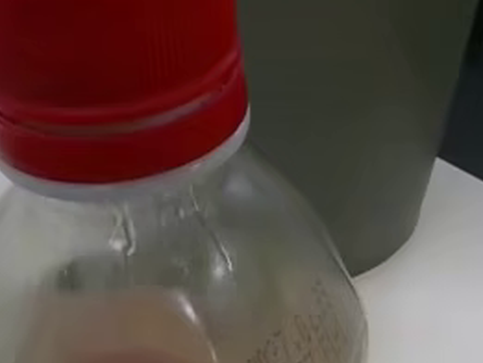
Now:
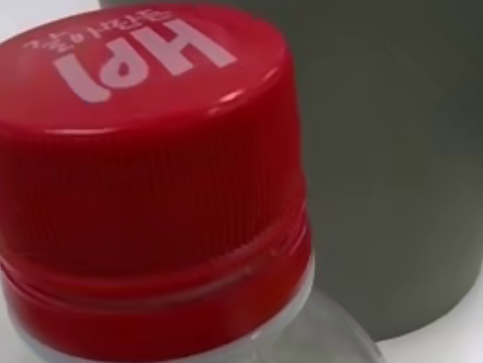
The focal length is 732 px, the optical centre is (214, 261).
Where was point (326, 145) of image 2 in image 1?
[264, 88]
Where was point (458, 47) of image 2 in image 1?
out of view
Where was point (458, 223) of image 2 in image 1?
[391, 172]
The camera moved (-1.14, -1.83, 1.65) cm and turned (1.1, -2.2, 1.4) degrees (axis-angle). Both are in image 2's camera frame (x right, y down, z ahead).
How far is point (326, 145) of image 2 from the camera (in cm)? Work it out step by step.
Same point in image 1: (264, 88)
Lens distortion: small
Without the rotation = (264, 88) rotated by (-1.1, 2.2, -1.4) degrees = (288, 101)
Disparity in y = 101 − 145 = -44 px
Pixels from centre = 101 − 261 = -160 px
Depth = (focal length × move down − pixels from centre × move ahead) / disparity = (732 × (-1.83) − (-160) × 1.65) / (-44) = (-1339.56 − (-264)) / (-44) = -1075.56 / (-44) = 24.4 cm
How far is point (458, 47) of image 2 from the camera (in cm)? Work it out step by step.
Same point in image 1: out of view, so can't triangulate
Estimated depth ≈ 22.6 cm
